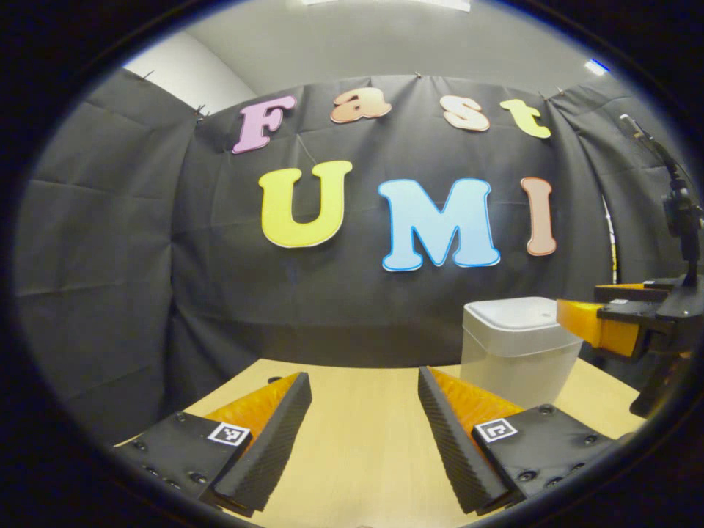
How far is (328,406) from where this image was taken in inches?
20.23

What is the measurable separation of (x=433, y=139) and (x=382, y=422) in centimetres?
100.8

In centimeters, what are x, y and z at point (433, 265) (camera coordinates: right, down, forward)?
(25.4, 0.5, 70.6)

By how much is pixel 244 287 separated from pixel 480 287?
2.691 ft

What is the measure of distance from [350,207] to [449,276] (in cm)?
40.7

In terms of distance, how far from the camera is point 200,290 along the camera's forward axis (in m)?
0.82

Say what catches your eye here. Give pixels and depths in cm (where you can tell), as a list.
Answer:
- lamp (595, 68)
- pale wooden table (361, 439): 36.8 cm

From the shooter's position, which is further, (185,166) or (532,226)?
(185,166)

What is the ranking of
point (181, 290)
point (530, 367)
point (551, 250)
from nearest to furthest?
1. point (530, 367)
2. point (551, 250)
3. point (181, 290)

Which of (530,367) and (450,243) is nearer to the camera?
(530,367)

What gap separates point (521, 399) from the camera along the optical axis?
262 millimetres

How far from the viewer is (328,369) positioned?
2.495ft

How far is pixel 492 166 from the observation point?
26.44 inches

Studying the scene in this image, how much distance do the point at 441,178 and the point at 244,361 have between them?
1.09 m

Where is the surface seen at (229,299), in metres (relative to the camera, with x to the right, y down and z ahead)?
(-0.469, 0.150, 0.805)

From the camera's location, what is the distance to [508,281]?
66.1 centimetres

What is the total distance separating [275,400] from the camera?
0.323 feet

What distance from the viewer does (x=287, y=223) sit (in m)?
0.77
